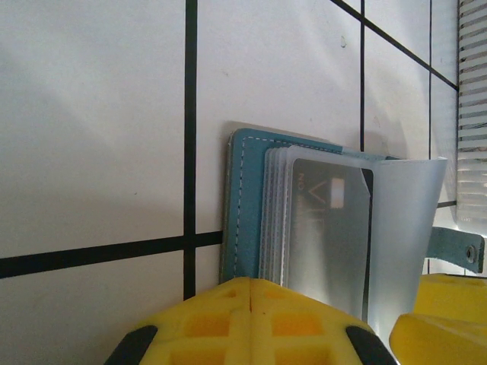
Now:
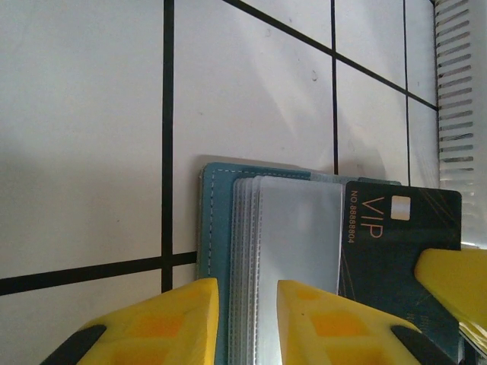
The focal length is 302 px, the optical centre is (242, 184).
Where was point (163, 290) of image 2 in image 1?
[187, 275]
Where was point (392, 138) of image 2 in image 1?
[415, 117]
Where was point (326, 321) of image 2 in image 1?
on the gripper
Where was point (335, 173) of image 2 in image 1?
[362, 150]
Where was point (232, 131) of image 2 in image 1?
[260, 96]
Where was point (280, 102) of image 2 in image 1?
[309, 67]
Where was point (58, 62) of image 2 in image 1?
out of view
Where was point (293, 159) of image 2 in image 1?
[321, 132]
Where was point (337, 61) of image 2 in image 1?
[365, 27]
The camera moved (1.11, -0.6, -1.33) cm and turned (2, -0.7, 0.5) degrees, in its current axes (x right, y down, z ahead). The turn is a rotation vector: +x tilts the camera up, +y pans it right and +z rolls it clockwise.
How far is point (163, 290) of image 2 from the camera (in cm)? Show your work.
Match in image 1: (187, 275)
Lens distortion: small
With the camera's turn undone = (187, 275) rotated by (-2, 0.7, -0.5) degrees = (191, 287)
Disparity in x = 191 - 163 = 28 px
Pixels from centre = 191 - 242 = -51 px
Depth = (focal length * move right - pixels from centre * move ahead) / disparity = (302 * 1.11 - (-51) * (-1.33)) / 28 = (335.22 - 67.83) / 28 = 267.39 / 28 = 9.5 cm
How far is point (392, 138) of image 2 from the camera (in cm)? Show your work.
Match in image 1: (415, 117)
Lens distortion: small
With the camera's turn undone = (415, 117) rotated by (-2, 0.7, -0.5) degrees = (418, 126)
Disparity in x = 418 - 392 = 26 px
Pixels from centre = 418 - 242 = 176 px
Depth = (focal length * move right - pixels from centre * move ahead) / disparity = (302 * 1.11 - 176 * (-1.33)) / 26 = (335.22 - (-234.08)) / 26 = 569.3 / 26 = 21.9 cm
